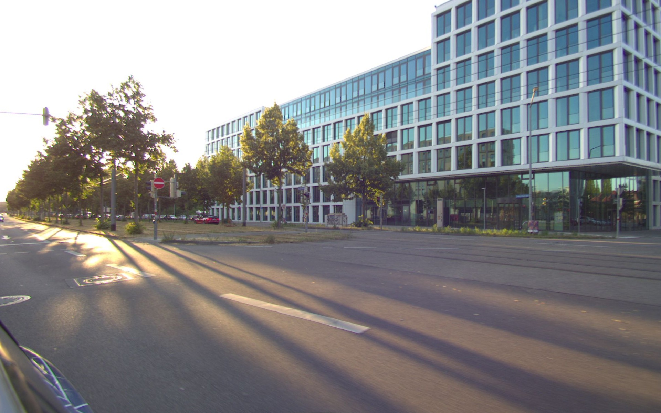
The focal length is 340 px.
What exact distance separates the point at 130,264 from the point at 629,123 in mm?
40871

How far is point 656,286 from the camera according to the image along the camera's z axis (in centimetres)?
609

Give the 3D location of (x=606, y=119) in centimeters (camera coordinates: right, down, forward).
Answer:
(2593, -770, 3172)

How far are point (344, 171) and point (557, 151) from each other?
2156 cm

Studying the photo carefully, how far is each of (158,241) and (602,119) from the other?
38386 mm

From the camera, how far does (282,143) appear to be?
2724cm

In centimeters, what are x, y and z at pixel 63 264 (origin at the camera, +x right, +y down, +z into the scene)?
(-780, 172, 1025)

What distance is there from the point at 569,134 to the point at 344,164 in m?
22.5

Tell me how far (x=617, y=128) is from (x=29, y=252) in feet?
142

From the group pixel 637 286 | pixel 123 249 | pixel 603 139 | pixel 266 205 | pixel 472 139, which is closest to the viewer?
pixel 637 286

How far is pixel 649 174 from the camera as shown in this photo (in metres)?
46.5

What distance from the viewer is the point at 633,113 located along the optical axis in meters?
32.4

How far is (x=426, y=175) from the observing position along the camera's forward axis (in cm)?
4500

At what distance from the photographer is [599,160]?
32066 mm

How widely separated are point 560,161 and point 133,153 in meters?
37.5

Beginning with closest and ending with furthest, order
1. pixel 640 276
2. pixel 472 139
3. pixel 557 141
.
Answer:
pixel 640 276, pixel 557 141, pixel 472 139

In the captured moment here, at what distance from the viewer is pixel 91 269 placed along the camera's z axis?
9.15 meters

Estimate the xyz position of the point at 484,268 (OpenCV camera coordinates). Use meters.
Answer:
(3.80, 1.47, 8.19)

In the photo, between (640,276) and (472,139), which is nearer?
(640,276)

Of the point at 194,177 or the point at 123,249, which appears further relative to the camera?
the point at 194,177

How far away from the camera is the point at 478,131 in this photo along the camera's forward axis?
40677mm

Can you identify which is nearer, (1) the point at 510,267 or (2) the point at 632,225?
(1) the point at 510,267

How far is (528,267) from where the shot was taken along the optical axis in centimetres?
823
